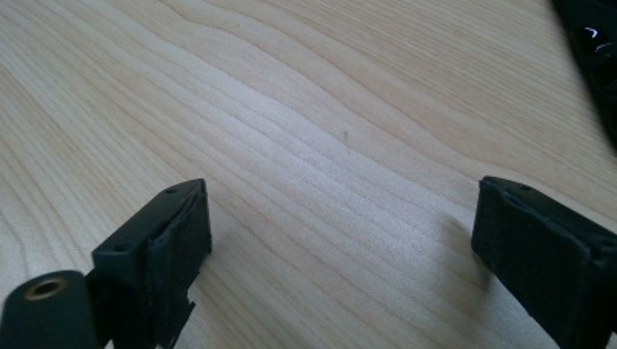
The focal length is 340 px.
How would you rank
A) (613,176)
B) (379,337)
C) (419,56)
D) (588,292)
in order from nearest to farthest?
(588,292), (379,337), (613,176), (419,56)

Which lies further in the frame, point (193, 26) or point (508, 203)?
point (193, 26)

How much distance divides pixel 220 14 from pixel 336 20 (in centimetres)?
5.4

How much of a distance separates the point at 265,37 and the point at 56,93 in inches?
3.43

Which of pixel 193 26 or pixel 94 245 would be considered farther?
pixel 193 26

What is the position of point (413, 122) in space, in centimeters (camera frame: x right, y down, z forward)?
(3.9, -2.0, 12.4)

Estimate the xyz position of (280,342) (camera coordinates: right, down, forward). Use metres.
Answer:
(-0.007, 0.045, 0.090)

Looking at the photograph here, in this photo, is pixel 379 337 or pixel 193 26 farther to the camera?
pixel 193 26

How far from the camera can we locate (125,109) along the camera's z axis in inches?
5.04

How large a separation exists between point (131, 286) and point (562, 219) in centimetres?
8.0

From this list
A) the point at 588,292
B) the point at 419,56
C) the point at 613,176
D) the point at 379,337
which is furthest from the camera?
the point at 419,56

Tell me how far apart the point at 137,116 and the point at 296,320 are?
0.308ft

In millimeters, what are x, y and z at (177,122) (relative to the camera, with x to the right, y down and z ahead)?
(-49, -20, 125)

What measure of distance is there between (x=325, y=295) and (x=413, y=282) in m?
0.026

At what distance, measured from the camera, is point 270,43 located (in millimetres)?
145

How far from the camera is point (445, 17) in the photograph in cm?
15.2

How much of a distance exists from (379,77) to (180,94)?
79 millimetres

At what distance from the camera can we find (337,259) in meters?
0.100

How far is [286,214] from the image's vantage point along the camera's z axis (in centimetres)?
10.7

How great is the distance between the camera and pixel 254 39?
0.146m

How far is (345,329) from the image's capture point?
9.1cm

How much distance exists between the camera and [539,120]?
12.4 centimetres

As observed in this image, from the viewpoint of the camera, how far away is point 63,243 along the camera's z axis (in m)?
0.103
